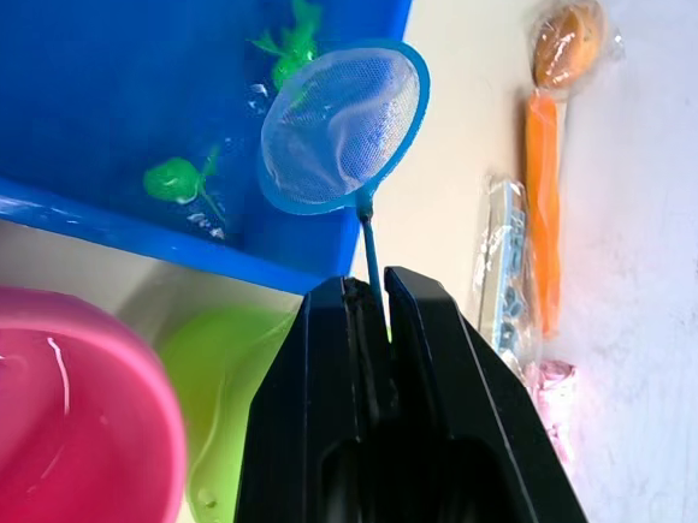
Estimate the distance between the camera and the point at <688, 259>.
Relative to the camera, the point at <688, 259> sits at a depth of 52.2 cm.
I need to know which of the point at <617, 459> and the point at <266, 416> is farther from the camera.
Ranking the point at <617, 459> and the point at <266, 416> by depth, the farther comes out as the point at <617, 459>.
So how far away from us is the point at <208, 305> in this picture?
The estimated depth of the point at <208, 305> from the camera is 22.2 cm.
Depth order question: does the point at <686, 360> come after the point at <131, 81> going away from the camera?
yes
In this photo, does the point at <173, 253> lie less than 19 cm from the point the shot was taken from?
yes
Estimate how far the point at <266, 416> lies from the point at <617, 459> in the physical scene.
A string stretched from the point at <617, 459> to the point at <266, 416> would measure 62.6 cm.
